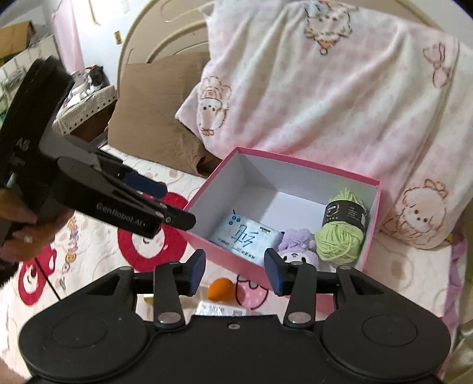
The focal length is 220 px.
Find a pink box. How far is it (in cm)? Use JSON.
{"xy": [213, 177], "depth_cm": 39.4}
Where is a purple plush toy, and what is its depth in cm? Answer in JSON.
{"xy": [297, 247], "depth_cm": 34.2}
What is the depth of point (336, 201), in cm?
33.4
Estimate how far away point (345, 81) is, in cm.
27.1
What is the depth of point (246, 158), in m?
0.431
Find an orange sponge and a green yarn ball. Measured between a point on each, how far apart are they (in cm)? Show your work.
Orange sponge: at (220, 289), depth: about 32.9 cm
Green yarn ball: at (340, 230), depth: about 29.9 cm
Difference in the image plane: about 20.4 cm
Depth difference = 32.9 - 29.9 = 3.0 cm
Distance = sqrt(difference in the image plane^2 + depth difference^2) = sqrt(20.4^2 + 3.0^2) = 20.6 cm
